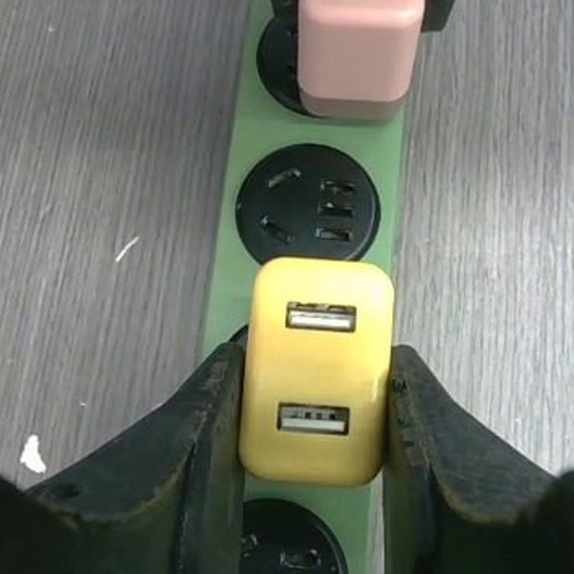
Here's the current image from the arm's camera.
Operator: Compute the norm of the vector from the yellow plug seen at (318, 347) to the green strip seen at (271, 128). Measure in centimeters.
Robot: The distance is about 7.9 cm.
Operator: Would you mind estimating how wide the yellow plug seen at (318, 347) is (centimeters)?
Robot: I'd estimate 2.5 cm.
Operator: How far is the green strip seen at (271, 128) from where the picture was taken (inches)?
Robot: The camera is 7.2 in from the green strip seen at (271, 128).
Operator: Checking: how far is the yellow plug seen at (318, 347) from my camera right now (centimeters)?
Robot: I'd say 12.4 cm.
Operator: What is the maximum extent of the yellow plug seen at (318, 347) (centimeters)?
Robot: I'd say 3.9 cm.
